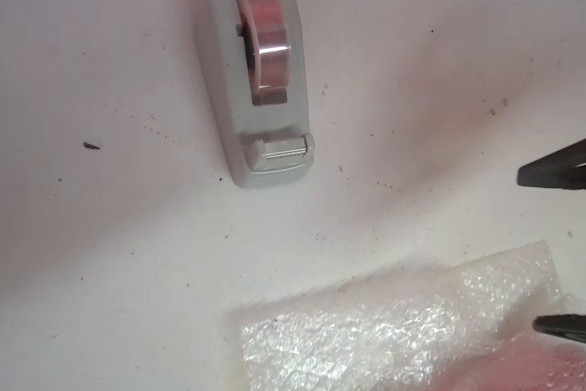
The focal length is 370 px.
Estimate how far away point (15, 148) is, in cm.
20.0
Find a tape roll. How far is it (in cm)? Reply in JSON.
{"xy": [266, 36], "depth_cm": 19.7}
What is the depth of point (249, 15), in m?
0.199
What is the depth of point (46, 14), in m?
0.213
